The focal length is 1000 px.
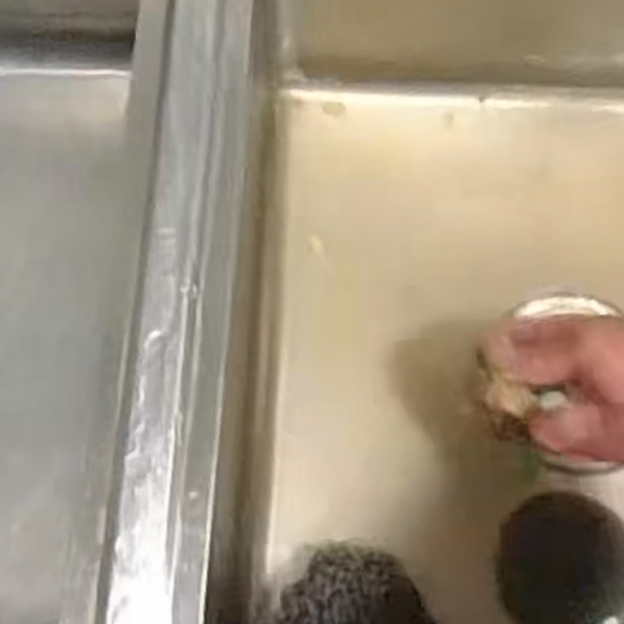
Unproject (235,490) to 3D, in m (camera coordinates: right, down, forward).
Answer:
(-0.044, 0.101, 0.587)

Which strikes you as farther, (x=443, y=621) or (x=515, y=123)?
(x=515, y=123)

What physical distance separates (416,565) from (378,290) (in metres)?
0.163

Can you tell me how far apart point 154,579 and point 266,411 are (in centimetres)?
24.7

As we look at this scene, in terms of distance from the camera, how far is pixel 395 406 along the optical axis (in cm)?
61.5

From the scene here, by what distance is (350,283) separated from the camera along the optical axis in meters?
0.634

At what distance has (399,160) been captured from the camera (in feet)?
2.173

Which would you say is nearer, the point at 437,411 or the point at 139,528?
the point at 139,528

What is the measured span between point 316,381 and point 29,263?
19.4 cm

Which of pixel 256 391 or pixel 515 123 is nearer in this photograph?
pixel 256 391

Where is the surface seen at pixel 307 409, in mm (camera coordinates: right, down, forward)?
(-3, 57, 610)

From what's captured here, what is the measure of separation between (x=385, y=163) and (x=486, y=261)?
0.300 feet

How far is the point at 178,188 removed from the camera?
403 millimetres

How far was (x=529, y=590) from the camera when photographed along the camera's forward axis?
58.9 centimetres

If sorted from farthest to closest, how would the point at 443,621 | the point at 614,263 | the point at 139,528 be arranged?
the point at 614,263 → the point at 443,621 → the point at 139,528

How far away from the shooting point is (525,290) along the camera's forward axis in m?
0.645

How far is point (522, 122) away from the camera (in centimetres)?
67.3

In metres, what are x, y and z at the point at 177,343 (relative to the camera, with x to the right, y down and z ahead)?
(-0.052, 0.012, 0.385)

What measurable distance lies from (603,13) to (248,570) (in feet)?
1.392

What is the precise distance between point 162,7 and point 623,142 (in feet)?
1.187

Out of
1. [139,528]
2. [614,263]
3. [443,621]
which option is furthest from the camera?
[614,263]

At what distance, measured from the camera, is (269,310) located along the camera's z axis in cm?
62.1

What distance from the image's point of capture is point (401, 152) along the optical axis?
0.664m
